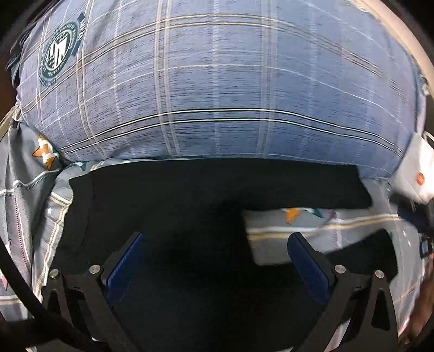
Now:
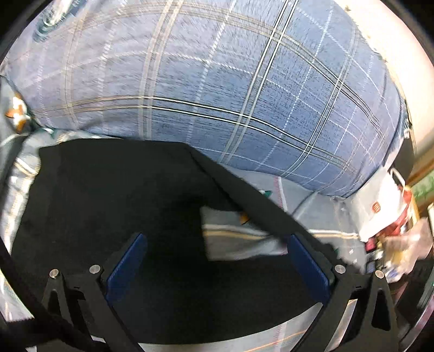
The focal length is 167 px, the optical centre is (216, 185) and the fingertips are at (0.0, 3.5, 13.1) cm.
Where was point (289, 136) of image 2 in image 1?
[317, 121]
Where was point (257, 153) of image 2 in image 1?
[290, 146]
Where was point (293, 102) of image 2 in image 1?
[310, 84]
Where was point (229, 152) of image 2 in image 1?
[262, 152]
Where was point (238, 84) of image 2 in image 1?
[250, 79]
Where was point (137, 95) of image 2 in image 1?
[156, 113]
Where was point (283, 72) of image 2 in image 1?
[290, 57]
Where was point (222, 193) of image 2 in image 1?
[263, 194]
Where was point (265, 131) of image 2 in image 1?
[292, 122]
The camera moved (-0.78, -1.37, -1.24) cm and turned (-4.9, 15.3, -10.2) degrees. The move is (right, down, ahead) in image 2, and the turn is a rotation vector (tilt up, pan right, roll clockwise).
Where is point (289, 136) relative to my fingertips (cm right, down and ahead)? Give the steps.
In image 1: (317, 121)
Lens distortion: too large to triangulate
Depth ~ 27.1 cm
Right of the camera ~ 13.2 cm
Down from the camera ~ -8.9 cm
Offset = (right, down, depth) - fingertips = (13.2, -8.9, 27.1) - (0.0, 3.5, 13.1) = (13.2, -12.4, 14.0) cm
Between the fingers? no
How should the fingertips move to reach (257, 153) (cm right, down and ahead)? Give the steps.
In image 1: (290, 146)
Lens distortion: small
Without the rotation = (290, 146) rotated by (4.9, -15.3, 10.2) degrees = (249, 144)
Parallax in y = 144 - 153 = -9 px, too small to triangulate
Depth ~ 29.7 cm
Right of the camera ~ 7.5 cm
Down from the camera ~ -6.0 cm
Offset = (right, down, depth) - fingertips = (7.5, -6.0, 29.7) - (0.0, 3.5, 13.1) = (7.5, -9.5, 16.6) cm
Between the fingers? no
